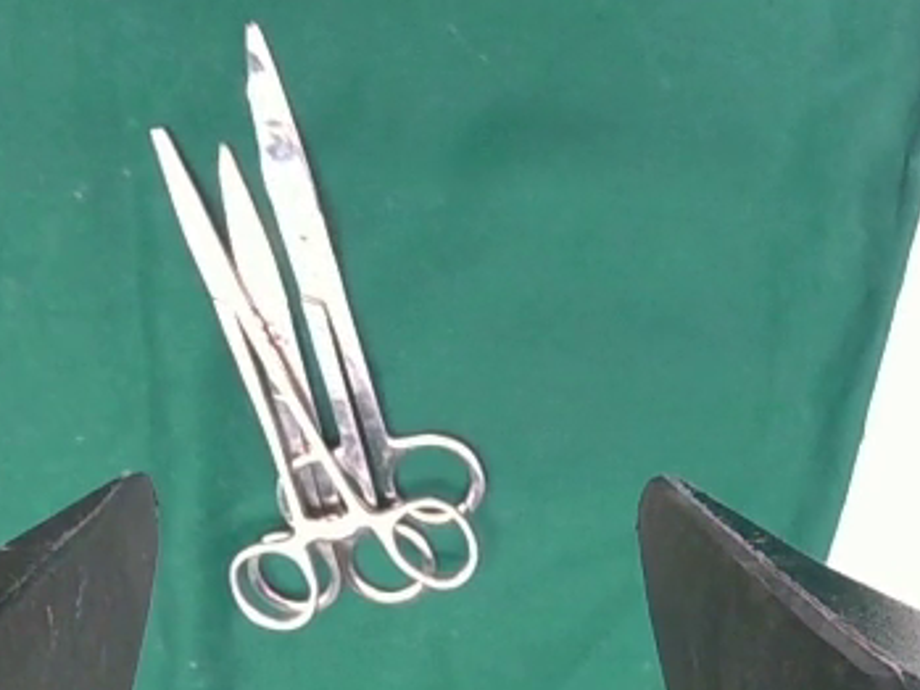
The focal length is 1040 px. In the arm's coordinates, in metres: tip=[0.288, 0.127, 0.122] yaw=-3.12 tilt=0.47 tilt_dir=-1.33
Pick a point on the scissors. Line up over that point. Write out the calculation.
Scissors: pixel (351, 520)
Where the gripper would land: (452, 266)
Error right in the image ≈ -0.026 m
Error up in the image ≈ -0.071 m
Image right, in the arm's axes = (cos(yaw), sin(yaw)) = (cos(-3.12), sin(-3.12)) = (-1.000, -0.022)
Image up, in the arm's axes = (-sin(yaw), cos(yaw)) = (0.022, -1.000)
Move = error right × image right + error up × image up = -0.026 × (-1.000, -0.022) + (-0.071) × (0.022, -1.000) = (0.024, 0.072) m
Target = tip + move = (0.288, 0.127) + (0.024, 0.072) = (0.312, 0.199) m
Length of the move = √(0.024² + 0.072²) = 0.076 m
Already lined up (within 0.02 m)? 0.076 ≥ 0.02, so no
